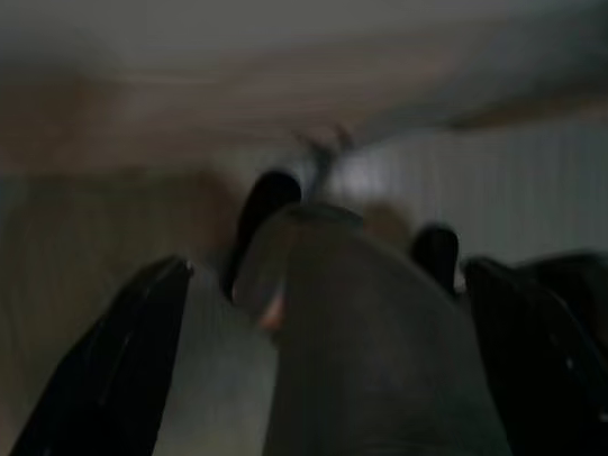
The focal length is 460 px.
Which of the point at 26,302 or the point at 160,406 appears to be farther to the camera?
the point at 26,302

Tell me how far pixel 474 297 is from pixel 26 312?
62.1 centimetres

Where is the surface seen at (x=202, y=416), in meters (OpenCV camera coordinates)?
(-0.138, 0.256, 0.633)

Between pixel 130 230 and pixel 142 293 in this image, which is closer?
pixel 142 293

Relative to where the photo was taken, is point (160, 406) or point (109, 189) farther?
point (109, 189)

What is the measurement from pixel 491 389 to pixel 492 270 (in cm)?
2.5

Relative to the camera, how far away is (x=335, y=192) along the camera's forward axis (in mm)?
613

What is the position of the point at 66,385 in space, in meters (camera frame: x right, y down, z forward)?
(-0.035, 0.024, 0.069)

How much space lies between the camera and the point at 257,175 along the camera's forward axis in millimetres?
609

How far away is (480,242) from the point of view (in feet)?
2.168

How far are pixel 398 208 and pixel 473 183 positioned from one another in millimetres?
112

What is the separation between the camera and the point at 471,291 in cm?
10.9

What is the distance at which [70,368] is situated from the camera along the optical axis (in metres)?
0.071

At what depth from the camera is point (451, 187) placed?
63.9cm

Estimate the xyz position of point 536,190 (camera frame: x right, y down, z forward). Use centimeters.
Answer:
(32.6, -5.3, 66.1)

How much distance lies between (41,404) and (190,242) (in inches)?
21.72

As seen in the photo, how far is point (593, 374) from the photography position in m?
0.072

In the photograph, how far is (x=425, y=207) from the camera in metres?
0.638

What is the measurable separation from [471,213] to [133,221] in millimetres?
454

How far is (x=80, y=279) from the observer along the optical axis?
23.00 inches
